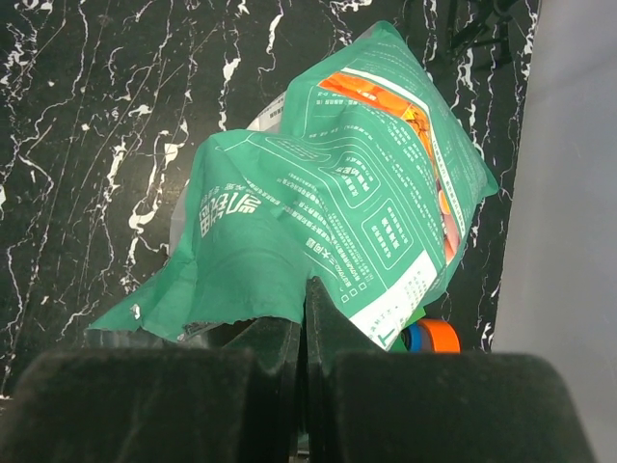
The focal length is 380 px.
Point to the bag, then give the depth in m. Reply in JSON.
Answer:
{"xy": [328, 193], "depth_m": 0.164}

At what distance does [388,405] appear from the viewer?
0.098 ft

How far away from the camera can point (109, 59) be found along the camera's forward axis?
0.367m

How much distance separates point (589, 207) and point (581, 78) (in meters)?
0.174

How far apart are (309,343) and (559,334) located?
17.28 inches

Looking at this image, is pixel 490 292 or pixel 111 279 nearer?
pixel 111 279

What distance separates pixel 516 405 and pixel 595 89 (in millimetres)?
558

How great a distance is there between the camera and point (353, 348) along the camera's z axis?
0.079 metres

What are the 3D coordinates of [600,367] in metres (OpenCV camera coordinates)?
(0.286, 0.130, 0.366)

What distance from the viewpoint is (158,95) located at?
379 mm

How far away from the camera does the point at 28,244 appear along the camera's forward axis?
34.2 cm

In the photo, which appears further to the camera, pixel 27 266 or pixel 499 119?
pixel 499 119

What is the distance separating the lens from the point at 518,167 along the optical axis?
0.503 meters

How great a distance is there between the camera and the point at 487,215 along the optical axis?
0.483 m

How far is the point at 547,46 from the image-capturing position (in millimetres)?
520

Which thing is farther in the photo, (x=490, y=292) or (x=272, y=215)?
(x=490, y=292)

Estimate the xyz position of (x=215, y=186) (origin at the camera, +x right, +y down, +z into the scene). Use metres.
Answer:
(-0.040, -0.021, 0.161)

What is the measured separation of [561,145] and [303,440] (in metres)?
0.522
